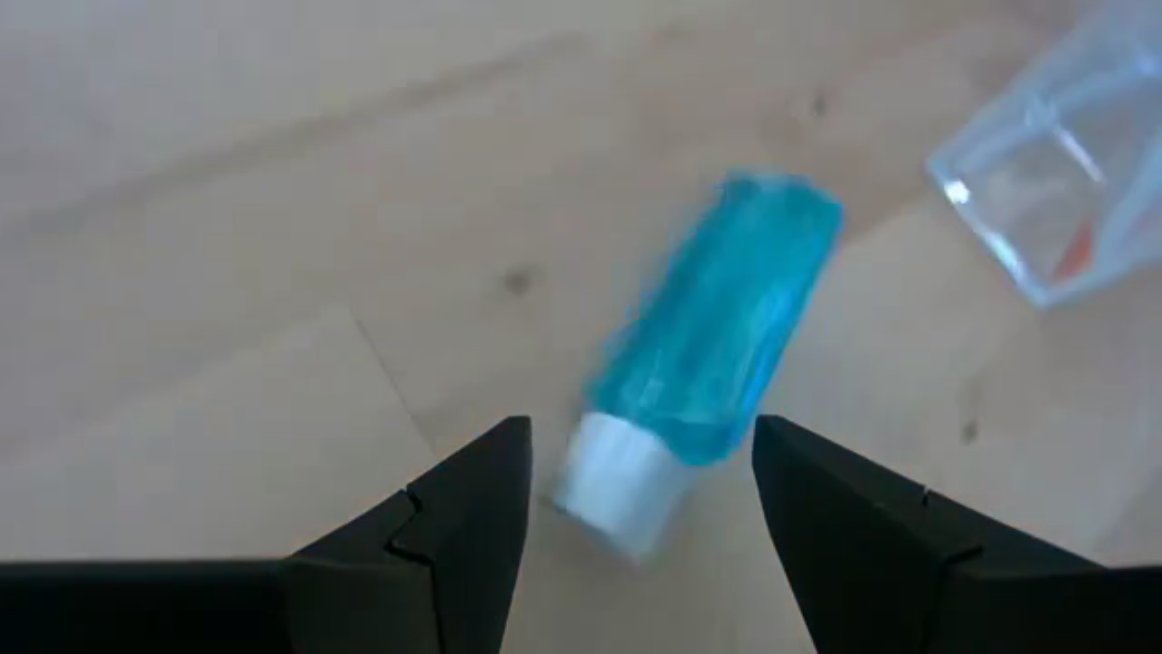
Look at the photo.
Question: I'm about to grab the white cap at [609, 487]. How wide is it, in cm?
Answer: 2.5 cm

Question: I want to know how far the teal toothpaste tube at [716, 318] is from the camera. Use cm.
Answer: 12.3 cm

